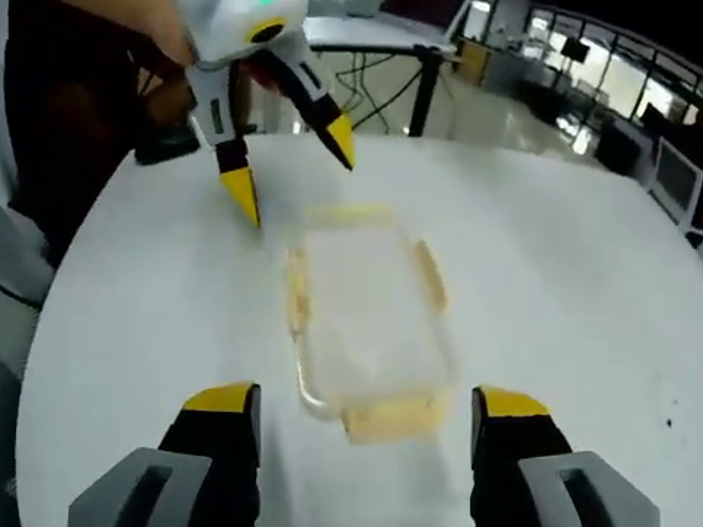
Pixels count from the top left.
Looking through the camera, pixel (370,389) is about 18 cm away.
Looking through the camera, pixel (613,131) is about 262 cm away.
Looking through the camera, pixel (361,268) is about 25 cm away.
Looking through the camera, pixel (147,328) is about 19 cm away.
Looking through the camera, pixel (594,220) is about 37 cm away.
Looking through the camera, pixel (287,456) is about 15 cm away.
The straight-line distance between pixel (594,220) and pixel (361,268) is 40 cm.
